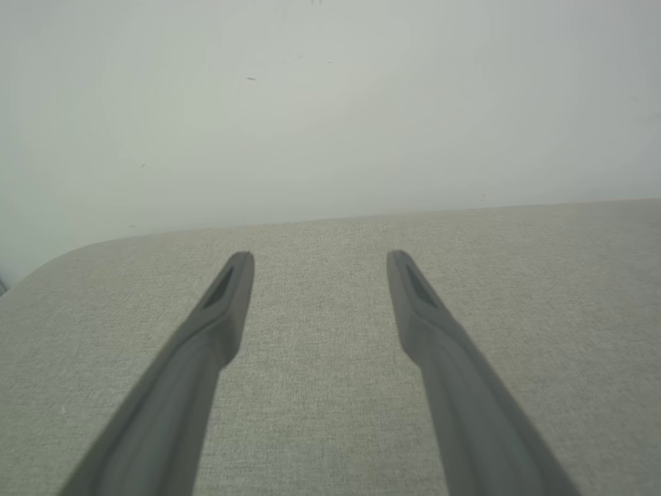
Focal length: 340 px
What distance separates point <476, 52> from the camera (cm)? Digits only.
47.0

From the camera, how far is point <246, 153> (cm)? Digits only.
54.6

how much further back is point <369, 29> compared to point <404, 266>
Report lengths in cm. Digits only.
35.8

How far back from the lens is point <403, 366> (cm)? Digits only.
22.5

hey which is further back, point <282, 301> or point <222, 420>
point <282, 301>

